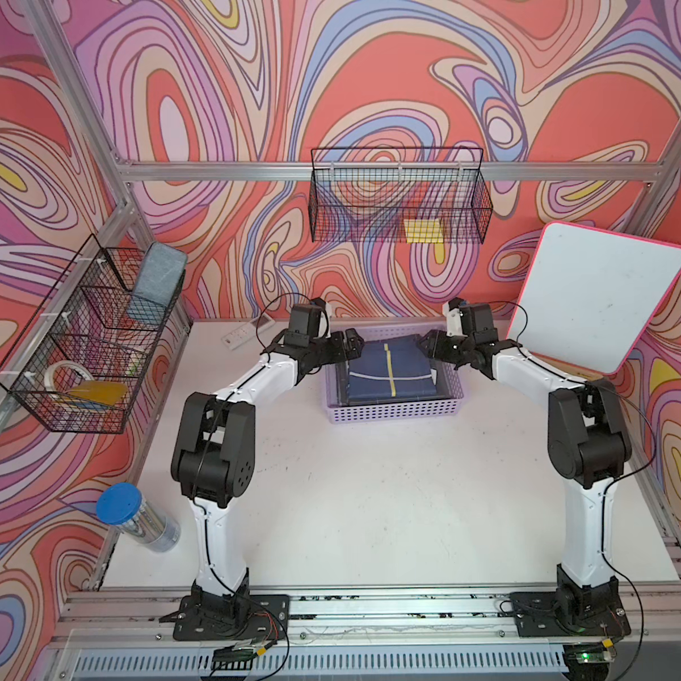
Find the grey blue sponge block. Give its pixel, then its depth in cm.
(162, 269), 82.2 cm
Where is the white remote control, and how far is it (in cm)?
(237, 337), 116.3 cm
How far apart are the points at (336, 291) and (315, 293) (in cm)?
6.1
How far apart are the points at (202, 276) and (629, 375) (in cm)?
115.6
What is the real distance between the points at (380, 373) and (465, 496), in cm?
34.3
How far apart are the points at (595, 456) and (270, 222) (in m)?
0.857
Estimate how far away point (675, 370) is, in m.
0.893
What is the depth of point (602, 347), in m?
0.964
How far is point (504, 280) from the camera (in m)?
1.159
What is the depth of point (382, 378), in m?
1.025
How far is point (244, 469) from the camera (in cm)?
55.9
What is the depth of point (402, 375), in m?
1.029
